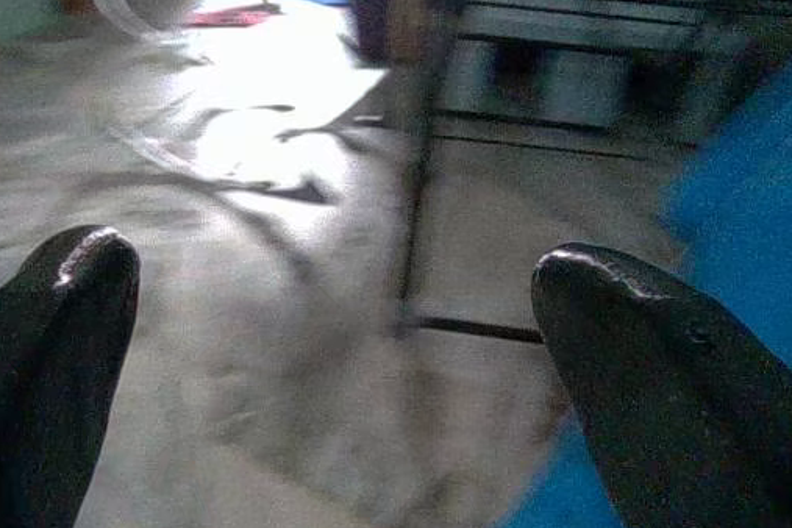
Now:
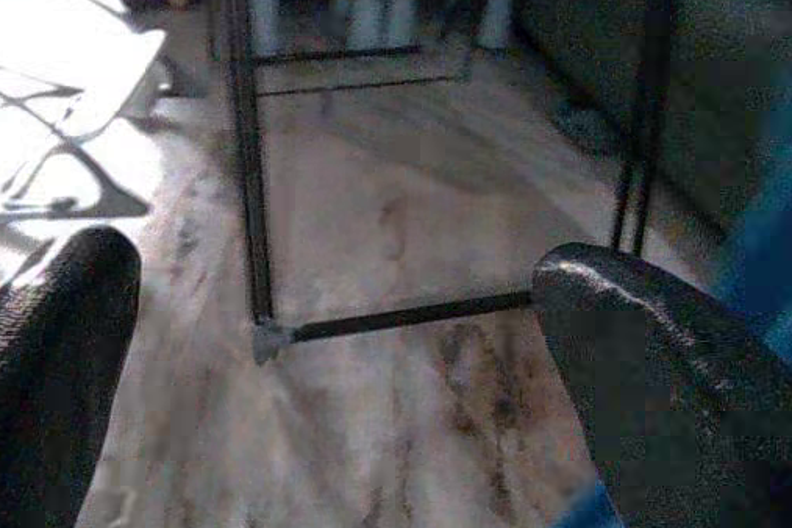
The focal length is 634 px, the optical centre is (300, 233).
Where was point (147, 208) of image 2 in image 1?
[333, 205]
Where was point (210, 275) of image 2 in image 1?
[373, 266]
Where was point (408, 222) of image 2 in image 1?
hidden
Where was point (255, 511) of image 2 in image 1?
[353, 443]
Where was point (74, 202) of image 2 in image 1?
[271, 185]
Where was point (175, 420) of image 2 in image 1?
[309, 360]
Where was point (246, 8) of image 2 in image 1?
[445, 38]
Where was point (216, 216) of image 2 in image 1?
[390, 224]
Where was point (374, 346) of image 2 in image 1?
[493, 354]
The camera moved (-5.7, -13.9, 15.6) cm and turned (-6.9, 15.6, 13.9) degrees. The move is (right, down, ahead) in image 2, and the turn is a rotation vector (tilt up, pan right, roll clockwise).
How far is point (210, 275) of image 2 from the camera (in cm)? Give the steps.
In image 1: (373, 266)
Lens distortion: small
With the camera's turn undone = (373, 266) rotated by (6.9, -15.6, -13.9) degrees = (197, 192)
Shift in y = 192 − 275 = -83 px
Pixels from centre = 192 − 233 = -41 px
Depth = (focal length × move down − pixels from centre × move ahead) ÷ shift = (634 × (-13.9) − (-41) × 15.6) ÷ (-83) = (-8812.6 − (-639.6)) ÷ (-83) = -8173 ÷ (-83) = 98.5 cm
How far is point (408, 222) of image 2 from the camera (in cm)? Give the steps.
In image 1: hidden, so can't triangulate
Depth ≈ 108.5 cm
